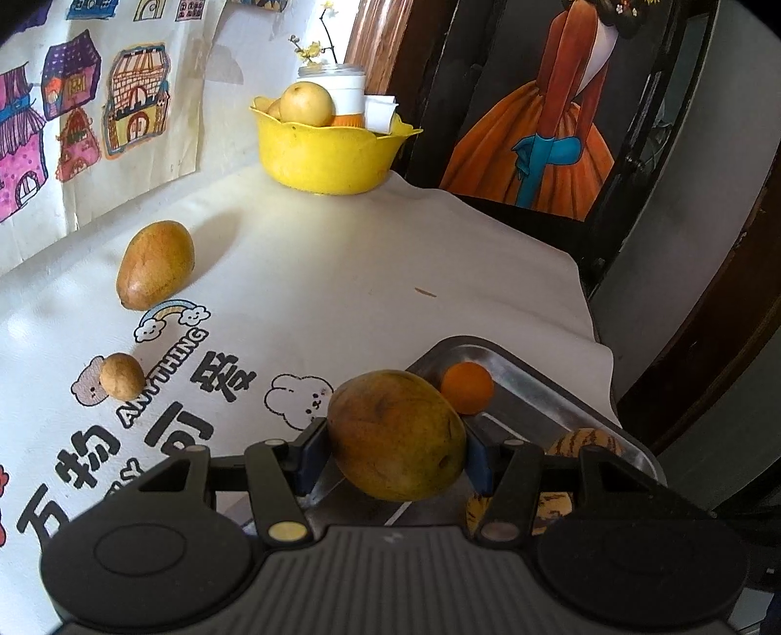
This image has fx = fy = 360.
Where, right or left, would the steel tray at 537,391 be in a left-right mirrored copy of the picture?
Answer:
Left
Suppose a light puff of air blows the small brown fruit at 122,376 slightly toward the camera's right. Do the small brown fruit at 122,376 and the yellow-green mango end up further apart or closer together?
Answer:
Closer together
Turned a quarter turn clockwise, would the yellow-green mango sit above the small brown fruit at 122,376 in the picture?
Answer:
No
Which side, left or right, should the arm veer to avoid clipping the steel tray at 537,391?
Answer:
Left
